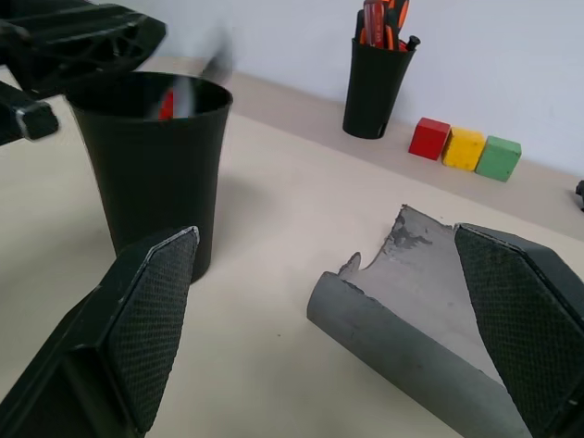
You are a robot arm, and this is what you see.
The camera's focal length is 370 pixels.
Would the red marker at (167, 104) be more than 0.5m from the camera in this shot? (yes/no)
no
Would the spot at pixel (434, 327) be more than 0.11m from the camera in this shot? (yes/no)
yes
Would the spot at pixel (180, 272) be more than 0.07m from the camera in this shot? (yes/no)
yes
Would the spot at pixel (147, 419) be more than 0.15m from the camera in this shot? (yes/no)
no
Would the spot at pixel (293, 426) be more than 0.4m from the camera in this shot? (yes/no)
no
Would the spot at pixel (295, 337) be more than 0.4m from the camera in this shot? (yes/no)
no
